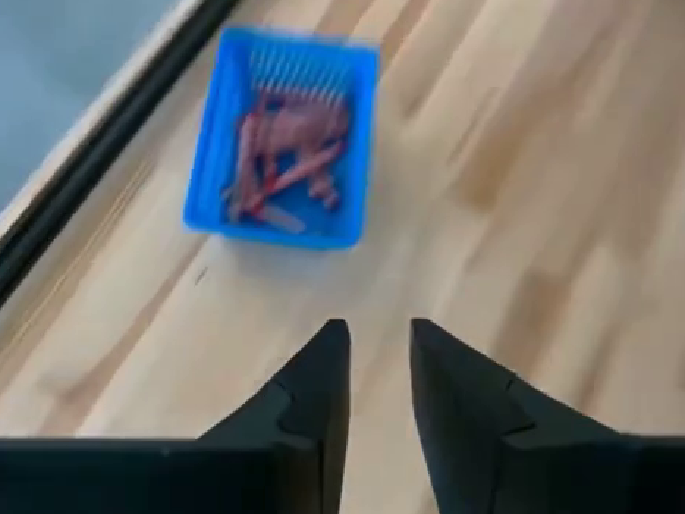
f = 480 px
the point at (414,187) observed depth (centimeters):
38.6
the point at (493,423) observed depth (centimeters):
6.3
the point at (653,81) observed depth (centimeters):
43.5
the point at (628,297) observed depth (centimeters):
37.6
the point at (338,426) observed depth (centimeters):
7.2
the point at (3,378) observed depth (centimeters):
31.9
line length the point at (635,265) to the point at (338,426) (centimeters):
39.3
